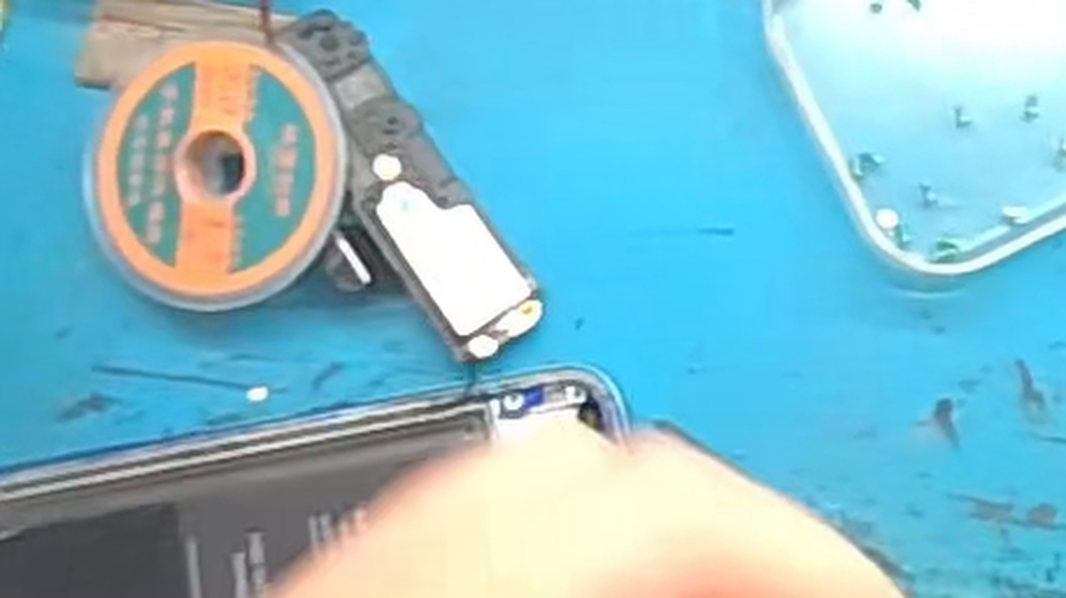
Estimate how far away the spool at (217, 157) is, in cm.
23.8
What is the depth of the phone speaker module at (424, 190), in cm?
24.3
